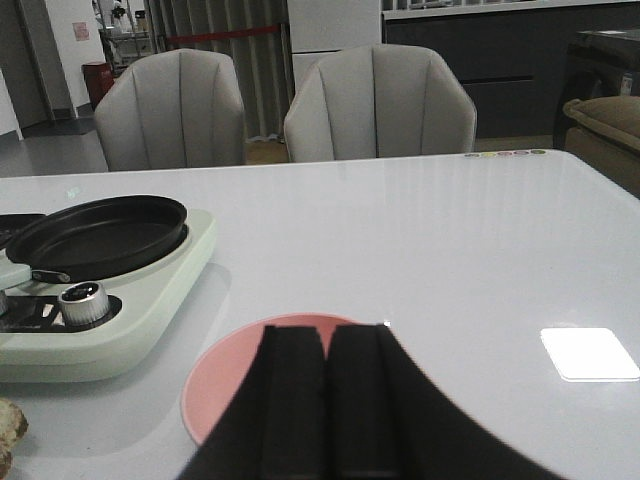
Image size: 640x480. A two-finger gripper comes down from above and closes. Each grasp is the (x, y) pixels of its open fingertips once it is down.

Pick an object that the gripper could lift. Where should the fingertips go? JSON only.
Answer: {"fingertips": [[46, 320], [123, 297]]}

